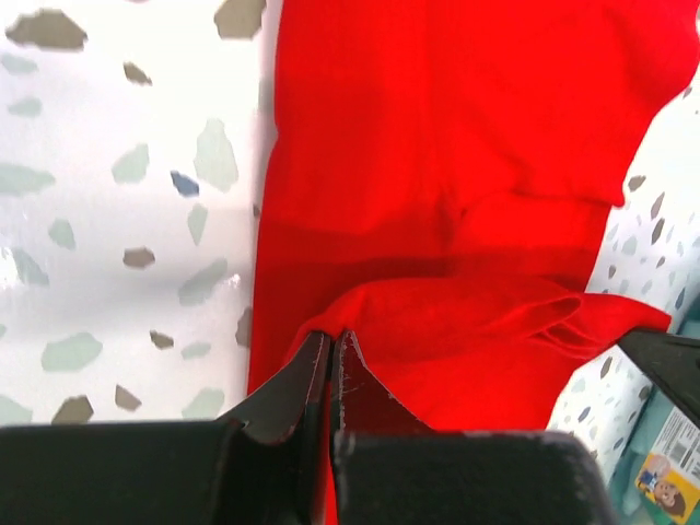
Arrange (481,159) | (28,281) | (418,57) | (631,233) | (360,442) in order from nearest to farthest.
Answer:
1. (360,442)
2. (28,281)
3. (418,57)
4. (481,159)
5. (631,233)

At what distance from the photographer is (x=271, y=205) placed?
16.6 centimetres

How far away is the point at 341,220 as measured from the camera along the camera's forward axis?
7.01 inches

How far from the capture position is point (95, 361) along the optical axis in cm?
16.0

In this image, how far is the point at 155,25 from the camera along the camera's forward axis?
13.4 centimetres

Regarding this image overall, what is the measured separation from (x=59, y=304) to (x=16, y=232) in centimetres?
2.8

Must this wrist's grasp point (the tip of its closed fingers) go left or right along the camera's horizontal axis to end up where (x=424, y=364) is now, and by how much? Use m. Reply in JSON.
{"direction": "right", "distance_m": 0.043}

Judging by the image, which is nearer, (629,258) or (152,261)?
(152,261)

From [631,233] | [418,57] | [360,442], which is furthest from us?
[631,233]

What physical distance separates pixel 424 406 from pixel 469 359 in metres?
0.036

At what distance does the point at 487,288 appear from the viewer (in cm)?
21.9

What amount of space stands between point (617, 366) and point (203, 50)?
1.281 ft

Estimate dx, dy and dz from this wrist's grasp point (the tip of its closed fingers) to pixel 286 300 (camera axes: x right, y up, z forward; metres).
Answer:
(-0.022, 0.010, 0.034)

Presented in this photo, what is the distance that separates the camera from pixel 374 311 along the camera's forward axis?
0.579 ft

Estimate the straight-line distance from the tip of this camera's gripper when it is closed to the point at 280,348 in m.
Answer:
0.050

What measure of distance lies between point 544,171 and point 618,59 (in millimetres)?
72

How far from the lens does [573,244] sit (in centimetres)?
26.6

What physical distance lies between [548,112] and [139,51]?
0.186 metres

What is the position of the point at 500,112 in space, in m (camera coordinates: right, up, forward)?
(0.067, 0.072, 0.198)

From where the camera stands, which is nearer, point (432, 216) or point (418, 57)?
point (418, 57)

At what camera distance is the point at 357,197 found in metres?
0.176

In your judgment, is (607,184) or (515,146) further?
(607,184)

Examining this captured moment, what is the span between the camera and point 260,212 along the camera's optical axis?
0.555 ft

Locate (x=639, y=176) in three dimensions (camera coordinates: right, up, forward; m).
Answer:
(0.193, 0.061, 0.288)

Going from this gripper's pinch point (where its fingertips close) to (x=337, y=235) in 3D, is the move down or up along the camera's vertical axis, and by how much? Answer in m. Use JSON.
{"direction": "up", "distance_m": 0.037}

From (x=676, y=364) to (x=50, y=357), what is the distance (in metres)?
0.285

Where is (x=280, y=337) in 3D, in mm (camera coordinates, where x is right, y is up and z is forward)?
(-34, -31, 187)
